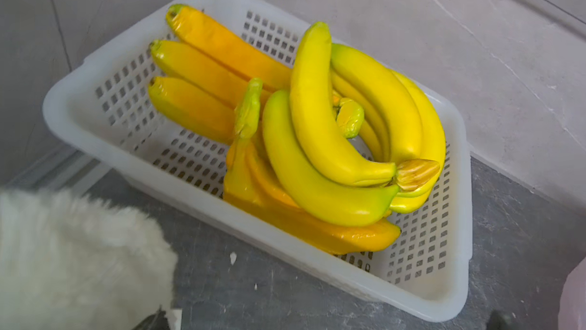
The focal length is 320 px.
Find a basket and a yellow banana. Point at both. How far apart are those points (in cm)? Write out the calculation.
Basket: at (101, 115), depth: about 26.0 cm
Yellow banana: at (332, 155), depth: about 26.1 cm
Gap across the image: about 18.9 cm
Depth gap = 26.1 - 26.0 = 0.1 cm
Total distance = sqrt(gap across the image^2 + depth gap^2) = sqrt(18.9^2 + 0.1^2) = 18.9 cm
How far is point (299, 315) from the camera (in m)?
0.30
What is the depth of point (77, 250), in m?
0.10
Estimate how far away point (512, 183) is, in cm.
53.2
